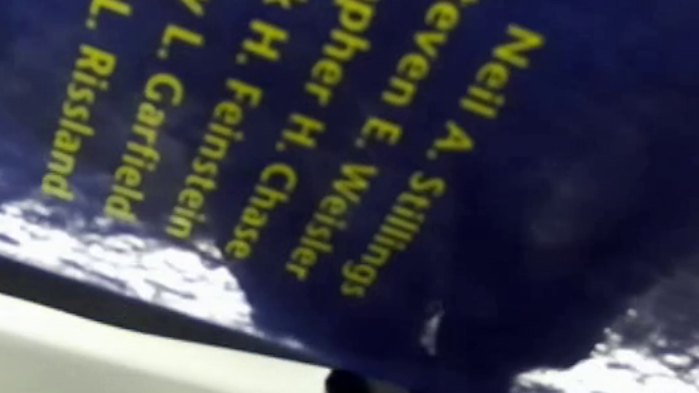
The blue book located at 180,96 lies at roughly 10.9cm from the camera.
Of point 201,356 and point 239,202, the one sitting further away is point 201,356.
Point 451,336 has a depth from the camera of 13.4cm.
Point 282,304 lies at roughly 13.0cm from the camera.
Relative to the camera, point 671,17 sits at a depth of 10.5cm.
As the crow flies, the blue book located at 180,96 to point 501,259 is 4.8cm.
